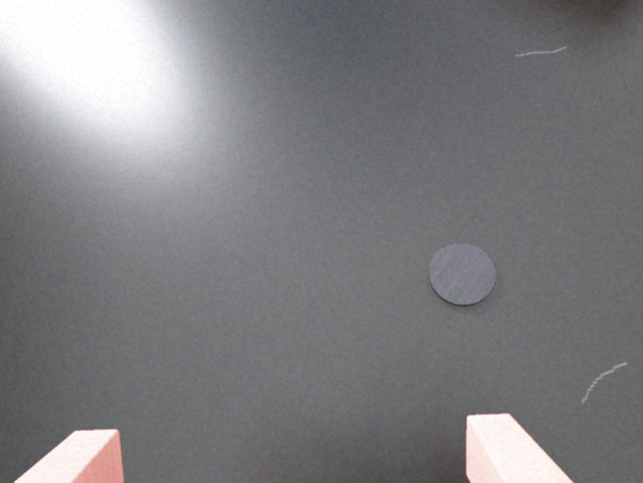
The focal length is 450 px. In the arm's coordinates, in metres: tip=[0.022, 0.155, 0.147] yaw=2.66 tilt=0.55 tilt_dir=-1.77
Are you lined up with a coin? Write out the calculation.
Coin: at (462, 274)
Going straight down, the gripper lands at: (344, 445)
Error right in the picture ≈ 0.043 m
Error up in the picture ≈ 0.052 m
Picture right, in the arm's axes = (cos(yaw), sin(yaw)) = (cos(2.66), sin(2.66)) = (-0.886, 0.463)
Picture up, in the arm's axes = (-sin(yaw), cos(yaw)) = (-0.463, -0.886)
Move = error right · picture right + error up · picture up = 0.043 · (-0.886, 0.463) + 0.052 · (-0.463, -0.886) = (-0.062, -0.026) m
Goal = tip + move = (0.022, 0.155) + (-0.062, -0.026) = (-0.040, 0.129) m
Length of the move = √((-0.062)² + (-0.026)²) = 0.067 m
Lined up (within 0.02 m)? 0.067 ≥ 0.02, so no
